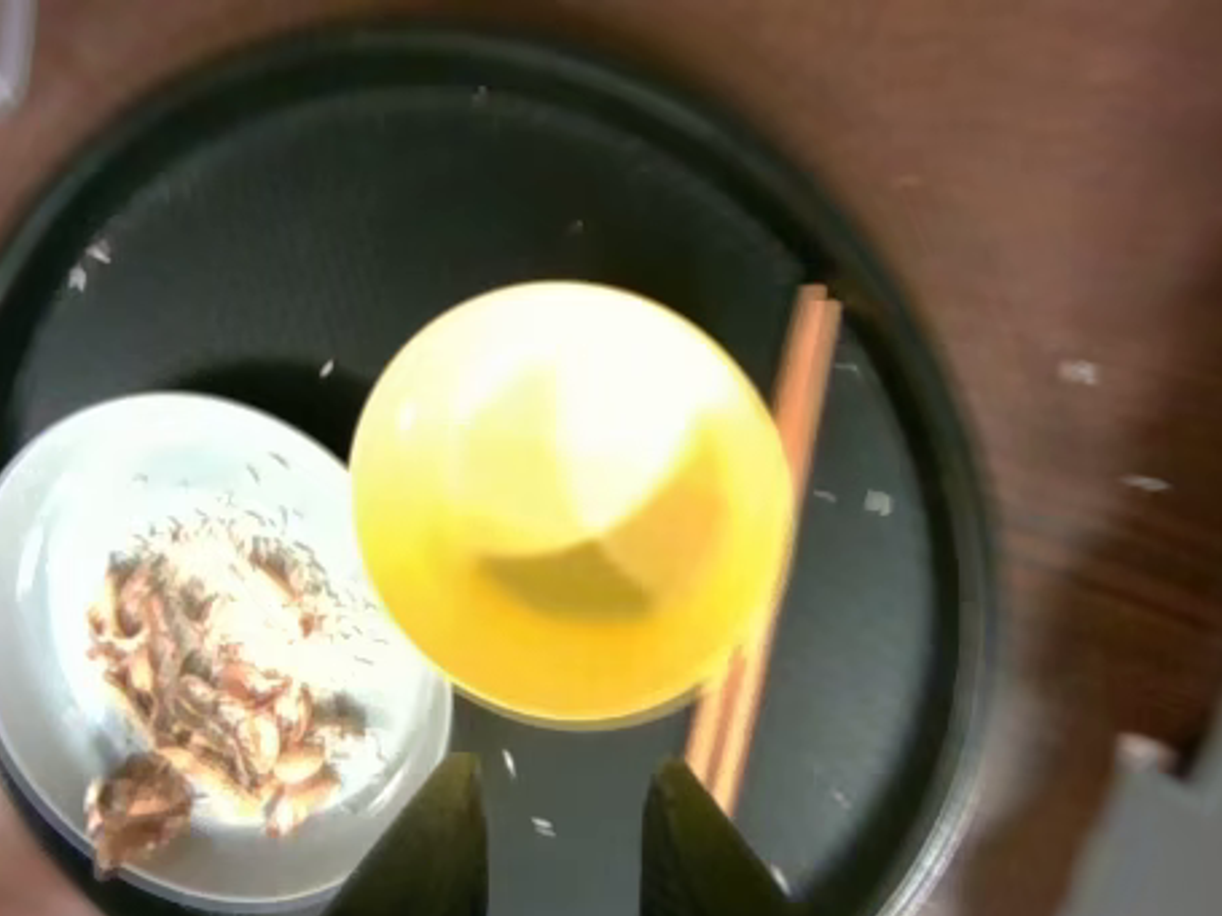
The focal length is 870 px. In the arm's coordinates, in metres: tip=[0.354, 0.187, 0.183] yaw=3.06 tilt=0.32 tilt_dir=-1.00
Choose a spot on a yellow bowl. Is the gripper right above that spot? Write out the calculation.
Yellow bowl: pixel (576, 500)
Spot straight below the gripper: (668, 497)
Offset right in the picture ≈ -0.029 m
Offset up in the picture ≈ -0.003 m
Picture right, in the arm's axes = (cos(yaw), sin(yaw)) = (cos(3.06), sin(3.06)) = (-0.997, 0.082)
Picture up, in the arm's axes = (-sin(yaw), cos(yaw)) = (-0.082, -0.997)
Move = offset right × picture right + offset up × picture up = -0.029 × (-0.997, 0.082) + (-0.003) × (-0.082, -0.997) = (0.029, 0.001) m
Goal = tip + move = (0.354, 0.187) + (0.029, 0.001) = (0.383, 0.188) m
Distance to move = √(0.029² + 0.001²) = 0.029 m
Lined up (within 0.02 m)? 0.029 ≥ 0.02, so no
